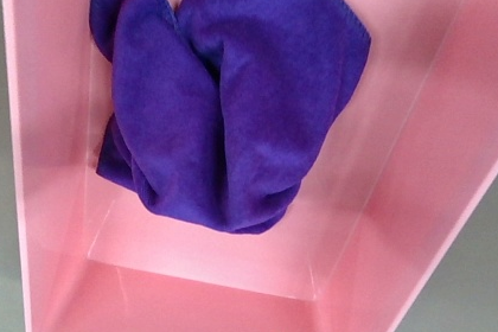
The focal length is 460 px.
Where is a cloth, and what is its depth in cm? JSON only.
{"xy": [231, 82], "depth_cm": 27.4}
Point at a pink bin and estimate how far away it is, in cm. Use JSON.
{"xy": [471, 1], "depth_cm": 26.8}
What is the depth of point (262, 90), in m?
0.272
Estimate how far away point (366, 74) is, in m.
0.303
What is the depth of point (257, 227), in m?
0.329
